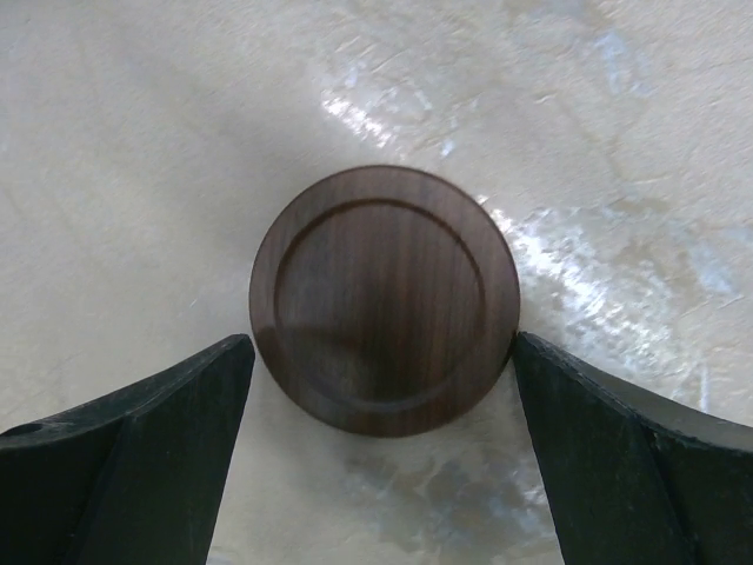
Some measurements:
At what distance from the camera does the dark brown coaster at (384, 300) appear? No need to be exact. Say it as you would aloud.

fifteen centimetres

